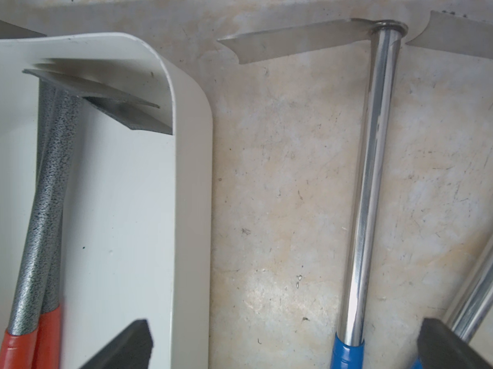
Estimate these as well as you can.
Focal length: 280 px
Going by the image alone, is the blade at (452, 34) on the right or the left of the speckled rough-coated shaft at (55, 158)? right
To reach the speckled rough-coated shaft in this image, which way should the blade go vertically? down
